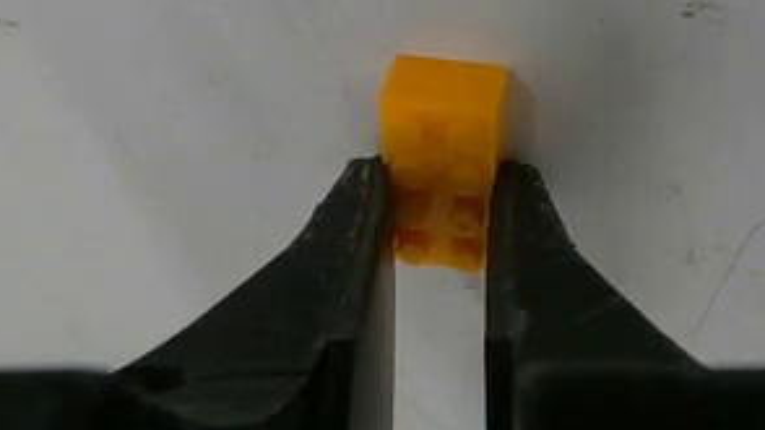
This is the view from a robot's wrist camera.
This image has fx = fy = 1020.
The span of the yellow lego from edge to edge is 1.5 cm.
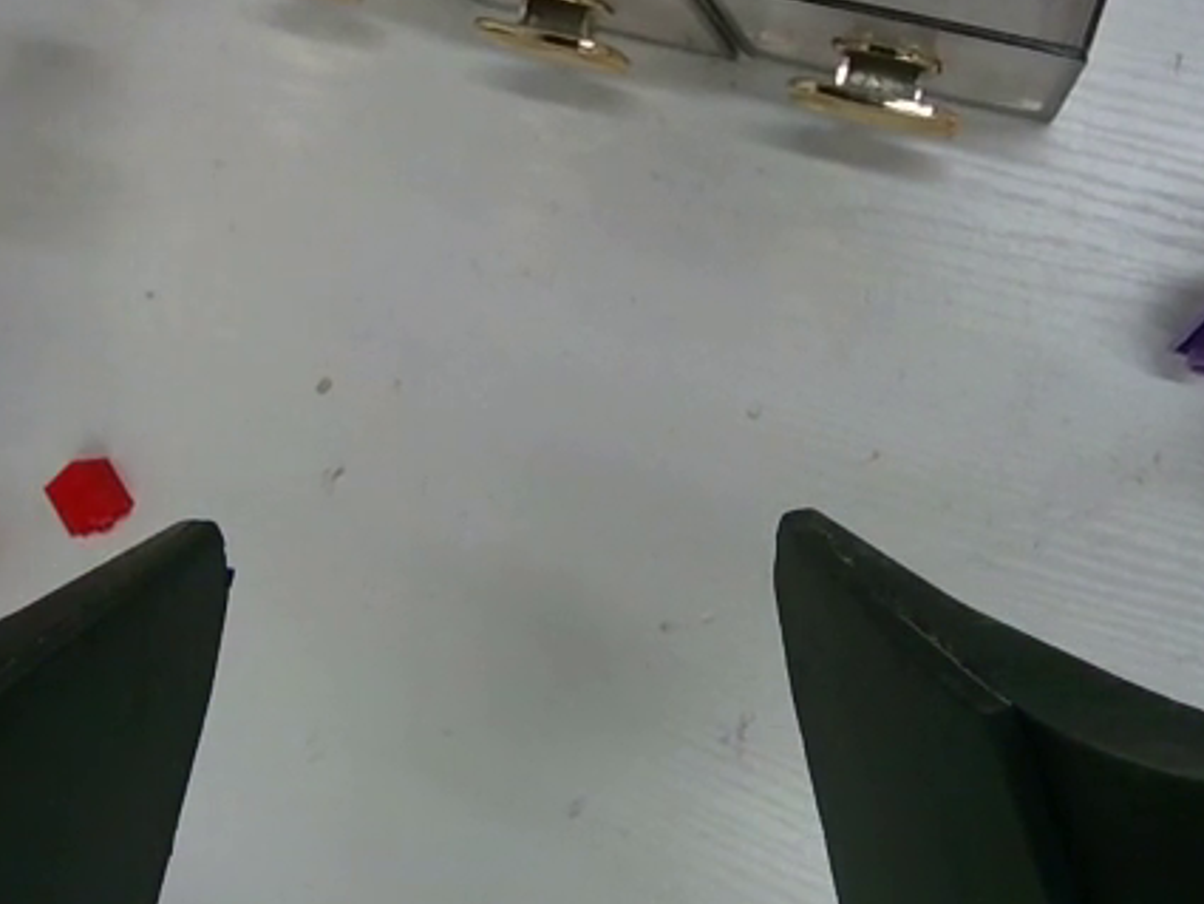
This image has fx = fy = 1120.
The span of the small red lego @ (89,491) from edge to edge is 2.1 cm.
